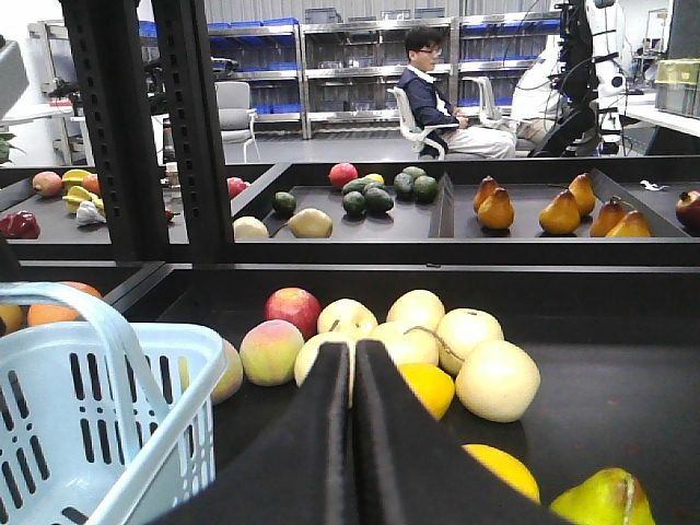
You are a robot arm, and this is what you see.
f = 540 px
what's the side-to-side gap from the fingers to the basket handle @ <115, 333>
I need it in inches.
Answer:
4.9 to the left
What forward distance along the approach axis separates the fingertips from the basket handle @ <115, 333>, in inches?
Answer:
6.2
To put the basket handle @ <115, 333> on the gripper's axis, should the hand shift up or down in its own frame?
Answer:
down
